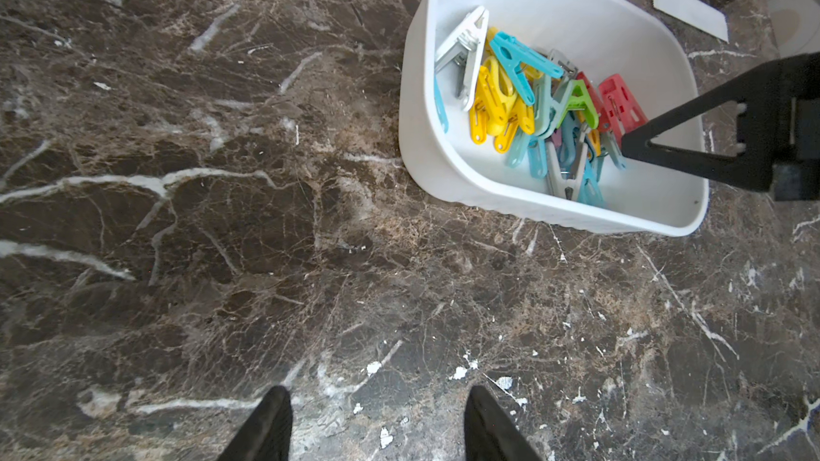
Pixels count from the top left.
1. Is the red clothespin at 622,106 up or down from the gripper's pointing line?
up
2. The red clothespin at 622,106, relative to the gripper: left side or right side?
right
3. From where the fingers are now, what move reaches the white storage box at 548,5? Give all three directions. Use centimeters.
right by 13.2 centimetres, up by 11.6 centimetres, forward by 22.5 centimetres
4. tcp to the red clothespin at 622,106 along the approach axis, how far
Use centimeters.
~20.9 centimetres
